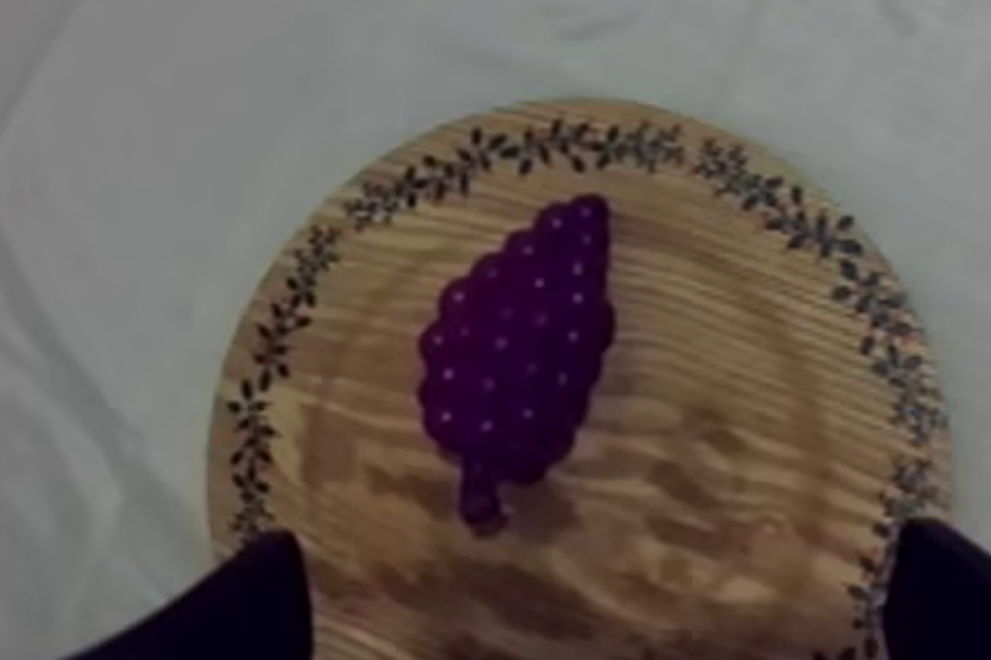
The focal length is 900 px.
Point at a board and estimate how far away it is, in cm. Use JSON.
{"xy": [730, 517], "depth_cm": 35.5}
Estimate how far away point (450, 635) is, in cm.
36.9
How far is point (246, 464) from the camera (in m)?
0.41
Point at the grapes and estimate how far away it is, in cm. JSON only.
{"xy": [519, 348], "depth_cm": 37.1}
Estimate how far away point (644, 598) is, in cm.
35.6
